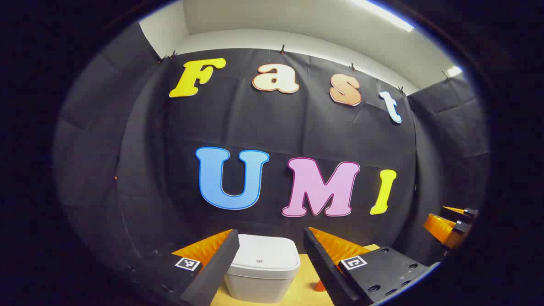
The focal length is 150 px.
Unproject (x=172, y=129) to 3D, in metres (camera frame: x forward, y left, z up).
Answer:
(0.599, 0.497, 0.144)

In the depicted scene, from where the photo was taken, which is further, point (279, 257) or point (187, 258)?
point (279, 257)

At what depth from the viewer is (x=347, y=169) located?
2.043ft

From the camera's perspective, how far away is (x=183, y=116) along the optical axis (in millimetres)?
607

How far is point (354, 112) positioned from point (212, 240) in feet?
2.68

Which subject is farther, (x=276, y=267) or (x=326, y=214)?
(x=326, y=214)

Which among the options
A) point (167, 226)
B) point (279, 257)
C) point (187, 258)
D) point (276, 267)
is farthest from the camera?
point (167, 226)

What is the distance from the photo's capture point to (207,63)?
2.099 feet

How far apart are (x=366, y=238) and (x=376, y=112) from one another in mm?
873

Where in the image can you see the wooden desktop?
(299,299)

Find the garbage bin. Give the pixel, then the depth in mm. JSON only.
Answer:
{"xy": [262, 271], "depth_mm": 241}

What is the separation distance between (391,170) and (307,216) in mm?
579

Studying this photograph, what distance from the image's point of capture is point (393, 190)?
63.3 centimetres

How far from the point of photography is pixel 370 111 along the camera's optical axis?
2.185 ft

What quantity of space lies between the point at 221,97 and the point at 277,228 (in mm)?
762

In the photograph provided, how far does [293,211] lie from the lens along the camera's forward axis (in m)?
0.61

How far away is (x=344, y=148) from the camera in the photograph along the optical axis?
2.085 ft

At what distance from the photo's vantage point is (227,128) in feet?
2.02

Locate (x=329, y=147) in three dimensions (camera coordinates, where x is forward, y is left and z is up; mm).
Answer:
(633, -265, 34)
